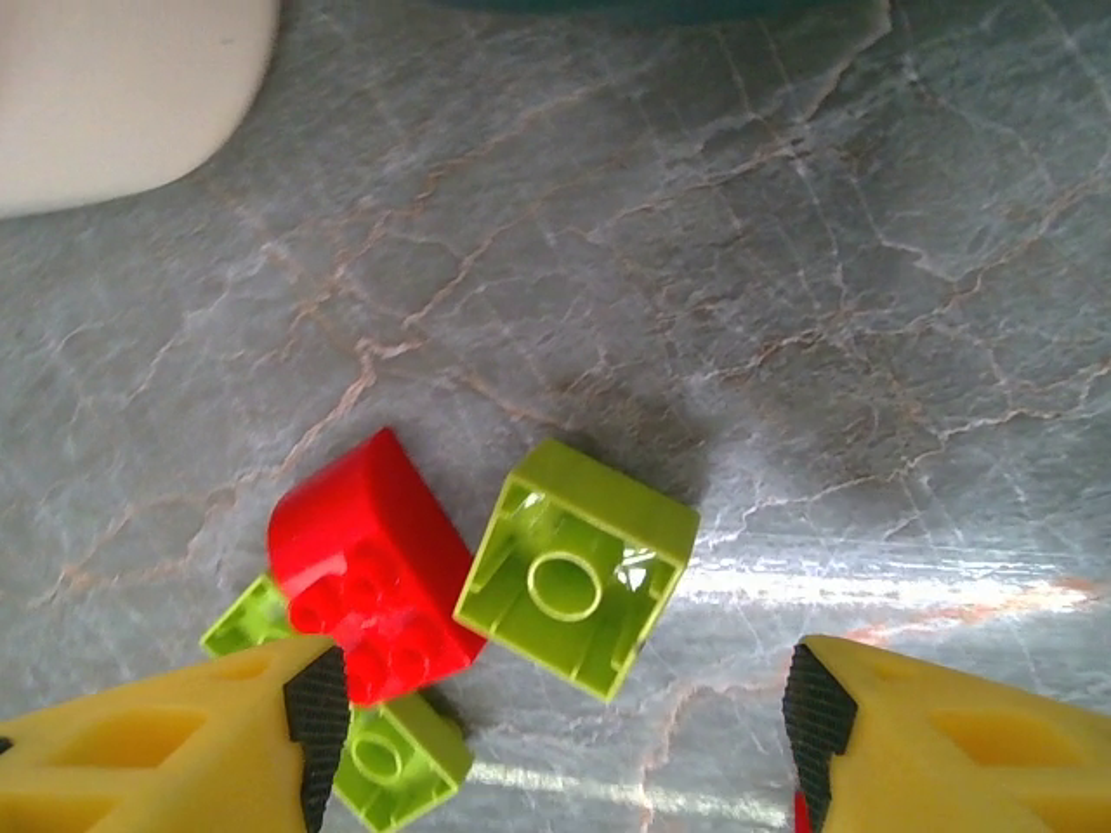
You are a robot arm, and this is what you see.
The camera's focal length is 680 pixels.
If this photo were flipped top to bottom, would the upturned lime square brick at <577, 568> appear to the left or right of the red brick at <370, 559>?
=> right
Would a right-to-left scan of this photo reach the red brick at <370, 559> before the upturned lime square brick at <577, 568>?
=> no
